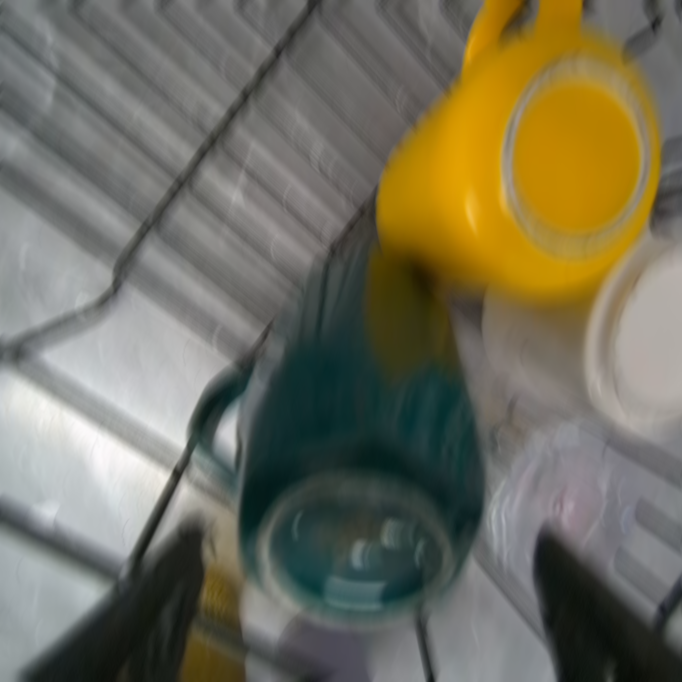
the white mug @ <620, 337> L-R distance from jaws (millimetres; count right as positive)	101
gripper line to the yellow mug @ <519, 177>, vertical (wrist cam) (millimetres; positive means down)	-74
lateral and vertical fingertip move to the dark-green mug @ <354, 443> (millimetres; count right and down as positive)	-1, -29
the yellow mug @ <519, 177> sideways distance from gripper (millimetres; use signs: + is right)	47
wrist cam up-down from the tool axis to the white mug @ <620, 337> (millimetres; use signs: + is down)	-18
